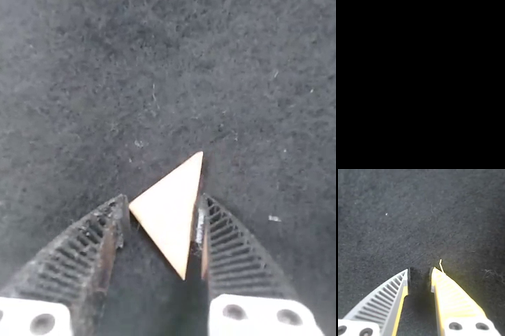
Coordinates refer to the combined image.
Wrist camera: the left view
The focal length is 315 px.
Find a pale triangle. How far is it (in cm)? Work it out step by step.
Pixel: (171, 211)
Edges: (129, 206), (193, 215)
Size in pixels = √((193 - 129)² + (215 - 206)²) = 65 px
Real size ≈ 2.5 cm
Distance from the camera = focal length · real size / size in pixels = 315 · 2.5 / 65 = 12.1 cm
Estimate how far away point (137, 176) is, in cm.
12.4
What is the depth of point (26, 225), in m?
0.124
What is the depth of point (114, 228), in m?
0.110
